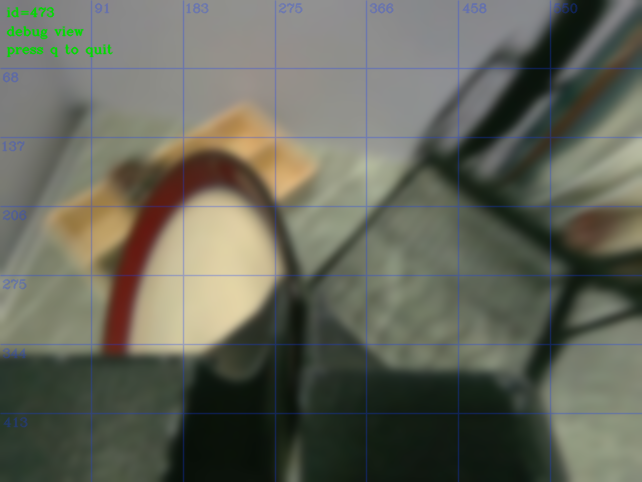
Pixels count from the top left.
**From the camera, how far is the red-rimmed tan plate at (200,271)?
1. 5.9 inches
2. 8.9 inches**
2.

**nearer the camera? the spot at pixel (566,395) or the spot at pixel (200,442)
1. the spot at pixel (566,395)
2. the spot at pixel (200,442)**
2.

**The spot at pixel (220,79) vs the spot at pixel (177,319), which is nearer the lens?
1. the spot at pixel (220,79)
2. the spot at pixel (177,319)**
2.

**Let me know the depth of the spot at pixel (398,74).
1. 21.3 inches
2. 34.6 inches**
1.

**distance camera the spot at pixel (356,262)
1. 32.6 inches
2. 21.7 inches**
2.

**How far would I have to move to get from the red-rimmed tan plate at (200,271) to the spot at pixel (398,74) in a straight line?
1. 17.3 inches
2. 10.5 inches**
1.

